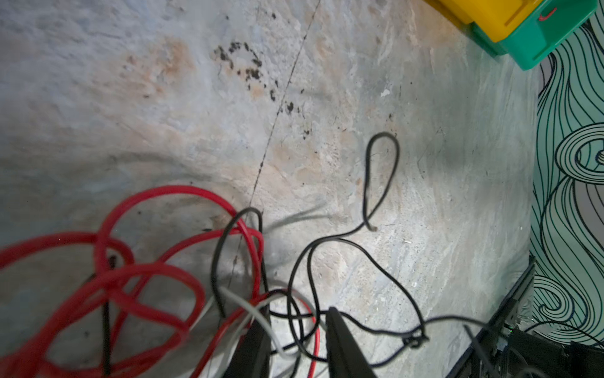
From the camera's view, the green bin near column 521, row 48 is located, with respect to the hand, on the right.
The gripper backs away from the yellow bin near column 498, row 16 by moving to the left.
